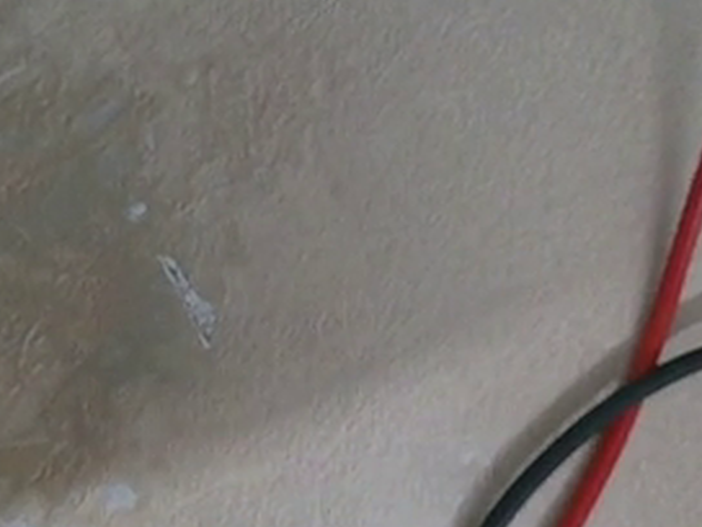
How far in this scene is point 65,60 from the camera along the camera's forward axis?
0.385 feet

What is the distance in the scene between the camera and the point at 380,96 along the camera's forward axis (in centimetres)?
12.9

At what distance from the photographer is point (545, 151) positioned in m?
0.14

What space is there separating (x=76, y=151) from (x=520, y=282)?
0.06 metres

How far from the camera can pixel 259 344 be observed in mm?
127

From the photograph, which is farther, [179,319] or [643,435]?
[643,435]

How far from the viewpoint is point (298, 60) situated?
126 millimetres

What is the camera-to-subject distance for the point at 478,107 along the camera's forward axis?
134 millimetres

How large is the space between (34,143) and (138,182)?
0.01 m

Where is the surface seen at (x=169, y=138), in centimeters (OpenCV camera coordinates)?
(-2.2, -1.5, 12.2)

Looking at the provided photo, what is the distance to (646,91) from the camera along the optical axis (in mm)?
141

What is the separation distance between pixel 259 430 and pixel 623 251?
0.186 feet

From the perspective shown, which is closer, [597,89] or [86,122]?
[86,122]

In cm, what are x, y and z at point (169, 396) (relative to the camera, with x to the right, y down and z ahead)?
(-2.2, 1.6, 12.3)

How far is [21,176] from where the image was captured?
11.7 cm

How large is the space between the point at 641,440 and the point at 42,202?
8.9 cm

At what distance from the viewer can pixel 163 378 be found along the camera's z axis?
0.12 metres

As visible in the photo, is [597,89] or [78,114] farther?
[597,89]

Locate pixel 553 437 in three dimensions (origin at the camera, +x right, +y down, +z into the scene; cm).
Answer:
(2.9, 2.5, 14.0)

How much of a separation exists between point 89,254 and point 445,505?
58mm

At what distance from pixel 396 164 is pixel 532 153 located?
0.02m
